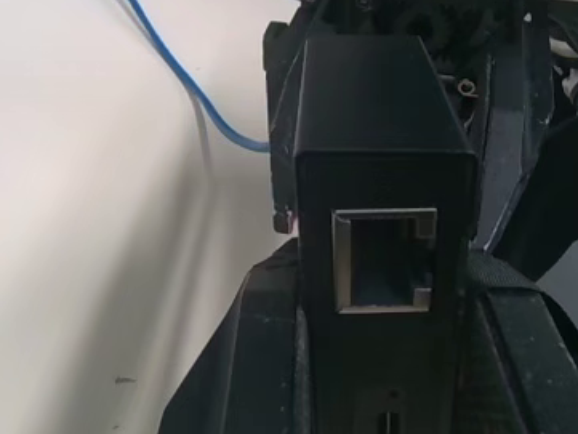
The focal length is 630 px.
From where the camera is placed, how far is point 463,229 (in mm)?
72

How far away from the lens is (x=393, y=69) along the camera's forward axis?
95mm

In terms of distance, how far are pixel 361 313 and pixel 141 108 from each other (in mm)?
289

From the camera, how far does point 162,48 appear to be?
0.399 meters

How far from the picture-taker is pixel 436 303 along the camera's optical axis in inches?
2.92

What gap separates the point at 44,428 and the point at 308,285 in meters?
0.144

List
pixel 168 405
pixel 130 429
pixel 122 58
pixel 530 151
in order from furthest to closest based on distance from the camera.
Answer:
pixel 122 58
pixel 130 429
pixel 530 151
pixel 168 405

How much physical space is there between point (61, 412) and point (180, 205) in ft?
0.387

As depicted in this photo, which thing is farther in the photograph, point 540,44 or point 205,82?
point 205,82

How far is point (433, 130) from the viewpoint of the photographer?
0.075 m

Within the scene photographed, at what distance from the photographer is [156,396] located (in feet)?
0.679

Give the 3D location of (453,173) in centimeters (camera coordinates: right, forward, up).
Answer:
(1.9, 7.0, 0.5)

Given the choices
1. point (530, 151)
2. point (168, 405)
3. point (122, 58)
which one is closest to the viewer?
point (168, 405)

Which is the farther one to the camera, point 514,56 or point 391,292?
point 514,56

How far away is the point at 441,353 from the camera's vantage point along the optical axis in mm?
76

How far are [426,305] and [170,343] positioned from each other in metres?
0.165

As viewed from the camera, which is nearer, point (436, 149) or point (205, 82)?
point (436, 149)

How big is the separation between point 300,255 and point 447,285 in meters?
0.018

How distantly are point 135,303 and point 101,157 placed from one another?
91mm

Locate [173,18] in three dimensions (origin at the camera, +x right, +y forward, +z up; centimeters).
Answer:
(-8.0, 44.5, 13.9)

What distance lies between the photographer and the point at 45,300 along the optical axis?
22.1 cm

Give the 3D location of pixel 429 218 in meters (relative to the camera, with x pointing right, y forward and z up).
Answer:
(0.016, 0.071, 0.000)

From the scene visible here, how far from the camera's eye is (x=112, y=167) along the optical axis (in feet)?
0.961
